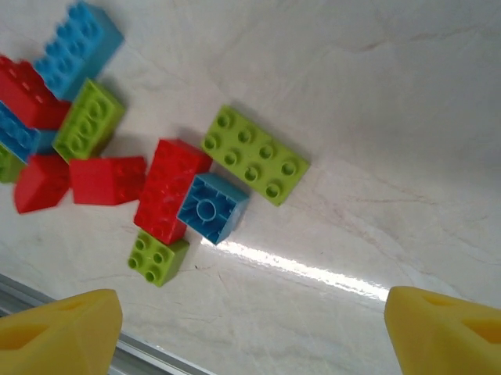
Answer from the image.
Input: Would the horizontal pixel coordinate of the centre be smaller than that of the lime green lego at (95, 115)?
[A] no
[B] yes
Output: A
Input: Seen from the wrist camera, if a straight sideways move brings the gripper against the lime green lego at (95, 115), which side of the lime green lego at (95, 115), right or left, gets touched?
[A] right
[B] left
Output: A
